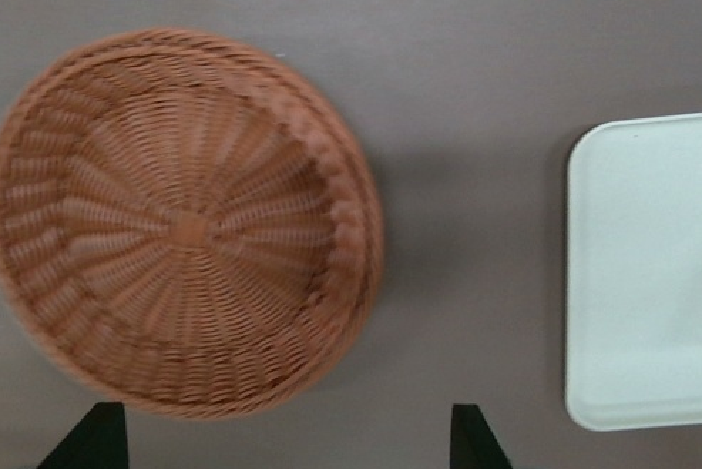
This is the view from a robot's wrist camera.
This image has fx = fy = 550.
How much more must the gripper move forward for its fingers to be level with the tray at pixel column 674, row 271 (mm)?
Approximately 279mm.
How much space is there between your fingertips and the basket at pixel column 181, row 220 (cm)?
Approximately 30.2cm.
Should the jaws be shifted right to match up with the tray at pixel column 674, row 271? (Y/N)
Y.
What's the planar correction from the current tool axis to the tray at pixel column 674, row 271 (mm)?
289mm right and 25mm down.
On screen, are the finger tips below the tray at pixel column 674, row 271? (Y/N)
Y.
